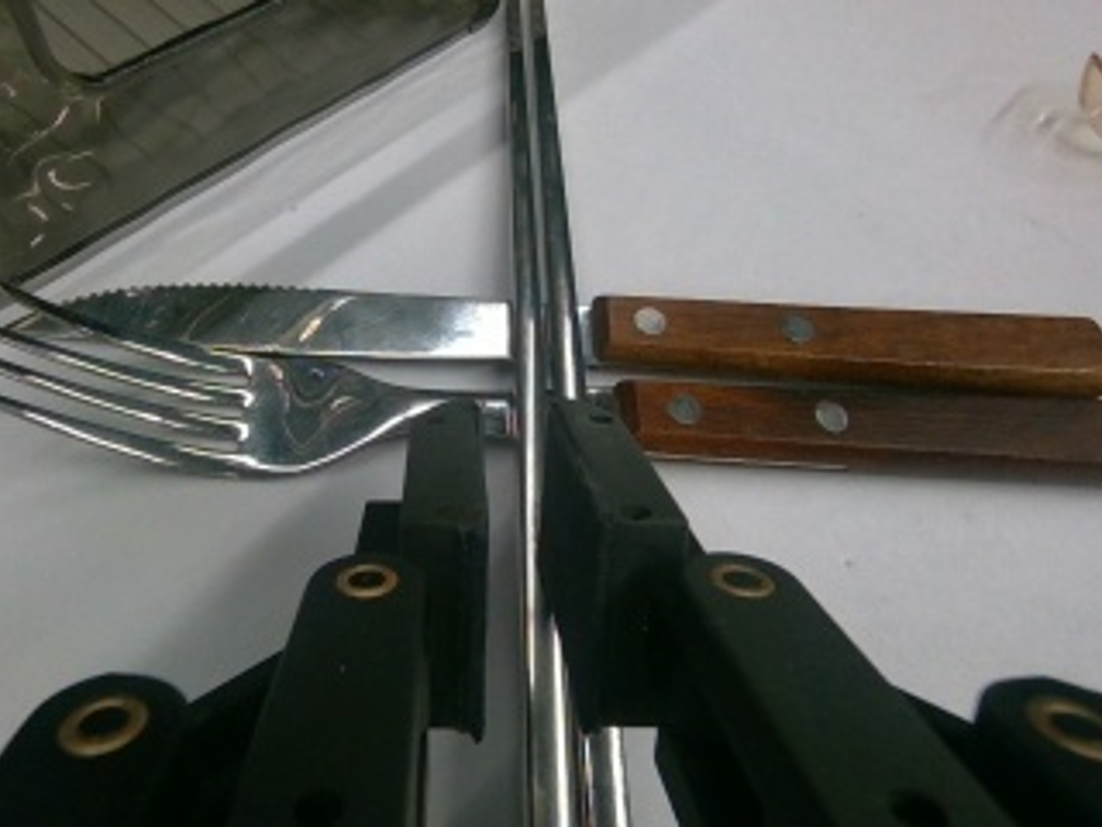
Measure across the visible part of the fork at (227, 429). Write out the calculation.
Real span: about 2.2 cm
Endpoints: (218, 474), (244, 356)
Span in the image = sqrt((244 - 218)^2 + (474 - 356)^2) = 121 px
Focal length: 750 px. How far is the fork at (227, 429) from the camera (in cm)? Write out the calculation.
Depth = focal length * real span / span in the image = 750 * 2.2 / 121 = 13.6 cm
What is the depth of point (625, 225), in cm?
16.2
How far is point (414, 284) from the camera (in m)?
0.15
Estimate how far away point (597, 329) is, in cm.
13.5
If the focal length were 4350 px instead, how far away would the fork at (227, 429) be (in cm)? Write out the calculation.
Depth = focal length * real span / span in the image = 4350 * 2.2 / 121 = 79.1 cm
